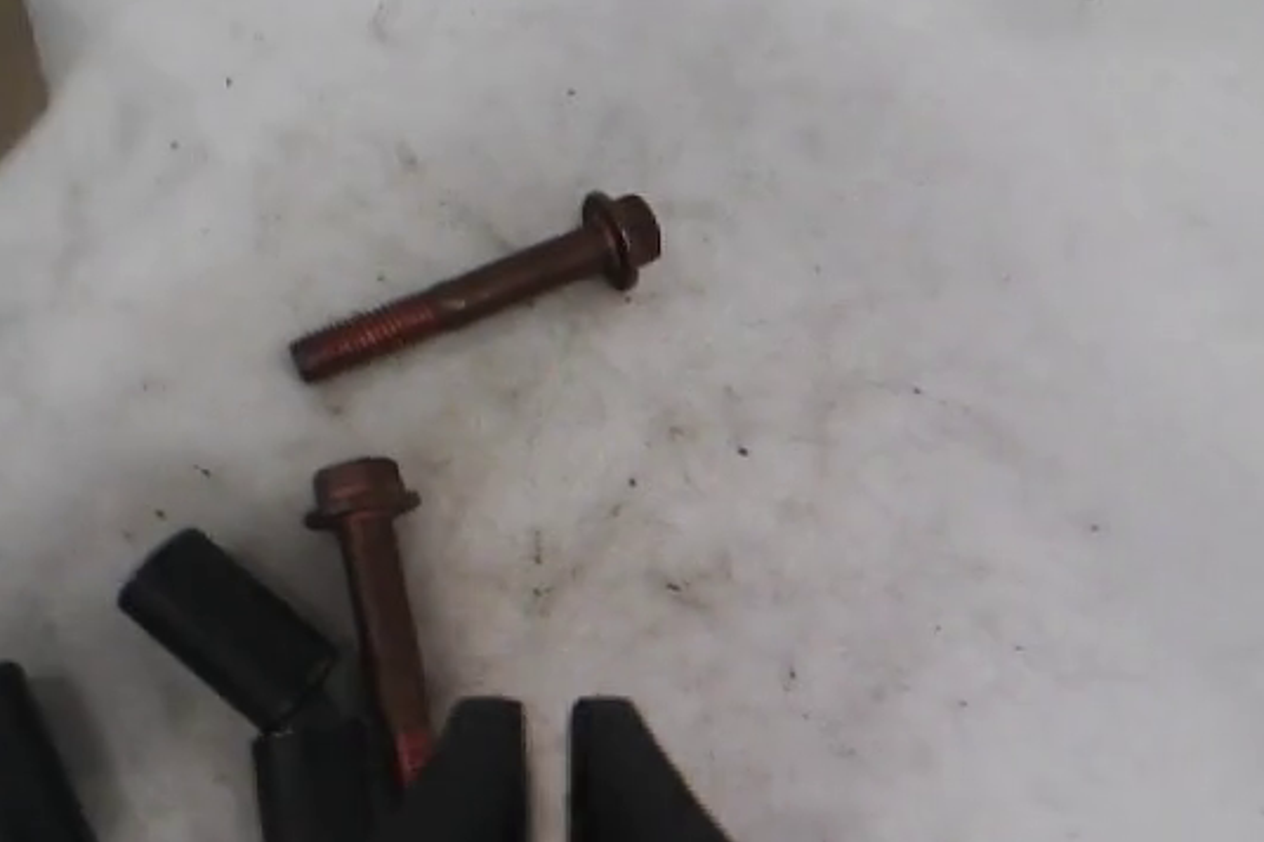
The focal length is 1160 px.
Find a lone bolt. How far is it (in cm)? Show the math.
Location: (475, 295)
Endpoints: (325, 325), (660, 226)
Apparent size = √((660 - 325)² + (325 - 226)²) = 349 px
Real size ≈ 6.7 cm
Depth = focal length · real size / apparent size = 1160 · 6.7 / 349 = 22.3 cm
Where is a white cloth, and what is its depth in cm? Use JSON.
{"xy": [902, 411], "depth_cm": 23.8}
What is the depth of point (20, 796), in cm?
17.6
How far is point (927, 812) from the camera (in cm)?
21.4
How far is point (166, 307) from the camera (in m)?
0.219
